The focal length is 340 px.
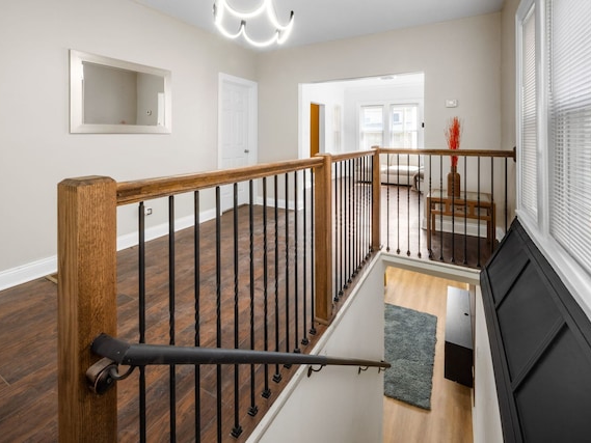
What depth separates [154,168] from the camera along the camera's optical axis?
153 inches

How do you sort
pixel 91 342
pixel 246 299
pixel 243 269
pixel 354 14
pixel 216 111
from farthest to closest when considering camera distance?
1. pixel 216 111
2. pixel 354 14
3. pixel 243 269
4. pixel 246 299
5. pixel 91 342

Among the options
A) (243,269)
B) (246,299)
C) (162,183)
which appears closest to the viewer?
(162,183)

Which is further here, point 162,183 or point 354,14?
point 354,14

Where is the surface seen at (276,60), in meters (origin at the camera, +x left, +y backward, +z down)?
(0.29, -5.29, -2.48)

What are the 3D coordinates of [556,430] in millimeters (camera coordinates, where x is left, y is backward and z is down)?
(-907, -1200, 726)

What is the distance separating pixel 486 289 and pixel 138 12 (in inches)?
166

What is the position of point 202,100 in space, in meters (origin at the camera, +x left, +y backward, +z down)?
(1.21, -4.43, -1.57)

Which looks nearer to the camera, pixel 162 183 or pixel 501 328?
pixel 162 183

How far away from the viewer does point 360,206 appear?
11.2 ft

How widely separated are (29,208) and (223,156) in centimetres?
257

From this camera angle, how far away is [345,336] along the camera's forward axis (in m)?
2.54

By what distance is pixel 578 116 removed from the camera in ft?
4.75

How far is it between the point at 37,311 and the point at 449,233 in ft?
13.1

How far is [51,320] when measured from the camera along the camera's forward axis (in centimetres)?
217

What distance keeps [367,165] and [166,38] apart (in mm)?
2728

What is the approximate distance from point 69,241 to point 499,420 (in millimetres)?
2266

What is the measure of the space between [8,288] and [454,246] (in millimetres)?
3979

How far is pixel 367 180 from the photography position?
3300 mm

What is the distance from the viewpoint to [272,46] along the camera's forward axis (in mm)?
5014

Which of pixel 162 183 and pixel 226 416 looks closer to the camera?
pixel 162 183

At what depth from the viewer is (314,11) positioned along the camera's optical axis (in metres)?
3.79

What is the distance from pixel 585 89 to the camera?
135 cm
